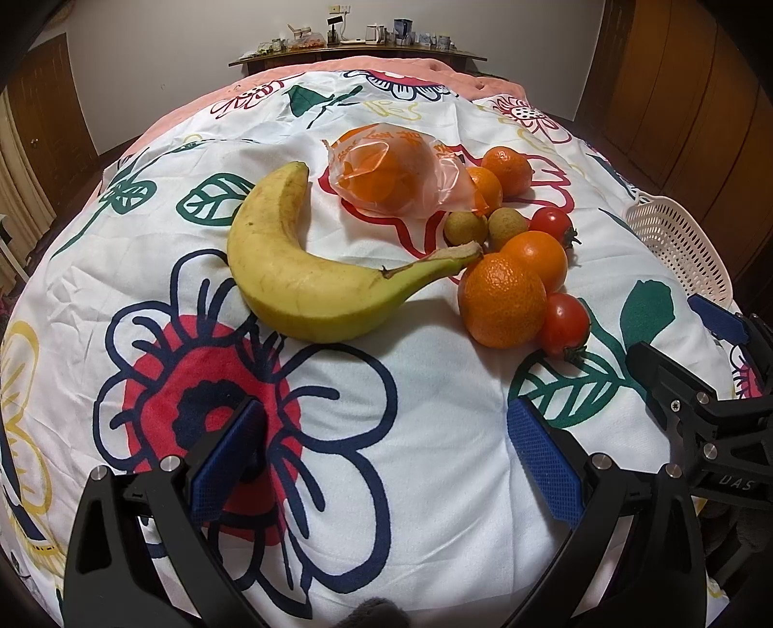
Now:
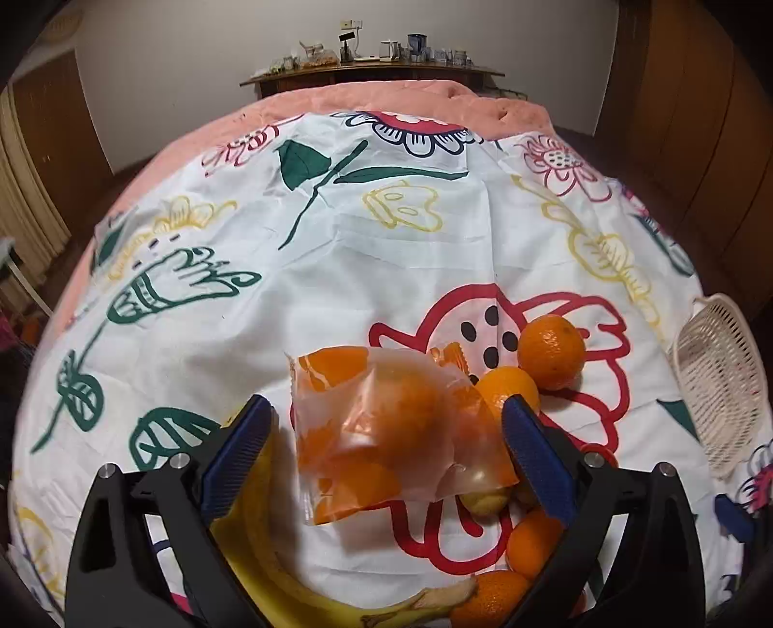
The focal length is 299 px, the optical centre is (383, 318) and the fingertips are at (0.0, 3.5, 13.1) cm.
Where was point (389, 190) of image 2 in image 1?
[382, 101]
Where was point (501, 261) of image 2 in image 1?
[465, 136]
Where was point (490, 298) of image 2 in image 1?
[458, 151]
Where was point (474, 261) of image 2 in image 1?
[445, 134]
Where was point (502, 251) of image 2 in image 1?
[466, 133]
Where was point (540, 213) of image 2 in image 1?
[496, 121]
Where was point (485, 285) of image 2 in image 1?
[454, 146]
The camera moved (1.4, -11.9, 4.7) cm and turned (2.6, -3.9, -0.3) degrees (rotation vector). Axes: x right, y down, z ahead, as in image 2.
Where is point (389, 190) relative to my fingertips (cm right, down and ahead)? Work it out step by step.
Same point in image 1: (382, 101)
Lens distortion: too large to triangulate
Depth by eye ~ 22.0 cm
Right of the camera ~ 0.4 cm
Down from the camera ~ -10.0 cm
Offset = (right, down, depth) - fingertips = (0.4, -10.0, 22.0) - (0.0, 3.5, 13.1) = (0.4, -13.5, 8.9) cm
Between the fingers? no
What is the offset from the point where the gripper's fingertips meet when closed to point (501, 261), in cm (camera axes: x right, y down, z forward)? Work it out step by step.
Same point in image 1: (465, 136)
Lens distortion: too large to triangulate
Depth by eye ~ 18.7 cm
Right of the camera ~ 7.9 cm
Down from the camera ~ -3.8 cm
Offset = (right, down, depth) - fingertips = (7.9, -3.8, 18.7) - (0.0, 3.5, 13.1) = (7.9, -7.3, 5.6) cm
Between the fingers? no
